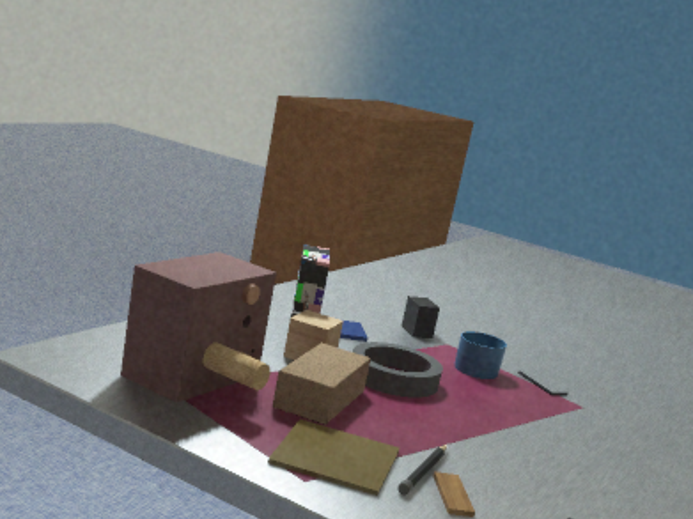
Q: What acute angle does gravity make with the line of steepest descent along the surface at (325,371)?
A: roughly 90 deg
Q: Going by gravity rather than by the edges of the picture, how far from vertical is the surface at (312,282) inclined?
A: roughly 0 deg
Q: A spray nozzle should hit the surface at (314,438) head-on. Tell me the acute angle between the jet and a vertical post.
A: roughly 0 deg
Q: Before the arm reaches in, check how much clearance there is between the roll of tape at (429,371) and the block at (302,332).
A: roughly 2cm
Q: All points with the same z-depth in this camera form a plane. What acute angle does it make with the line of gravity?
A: roughly 13 deg
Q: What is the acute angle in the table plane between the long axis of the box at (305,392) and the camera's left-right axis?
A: roughly 70 deg
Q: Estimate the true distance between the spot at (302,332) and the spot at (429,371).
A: roughly 15cm
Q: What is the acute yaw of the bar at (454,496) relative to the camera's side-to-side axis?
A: roughly 84 deg
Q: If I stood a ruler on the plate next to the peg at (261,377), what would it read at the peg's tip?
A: roughly 6cm
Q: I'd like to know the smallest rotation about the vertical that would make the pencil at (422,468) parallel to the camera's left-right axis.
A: roughly 66 deg
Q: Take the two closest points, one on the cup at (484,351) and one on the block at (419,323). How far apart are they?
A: roughly 8cm
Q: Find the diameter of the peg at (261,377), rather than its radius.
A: roughly 3cm
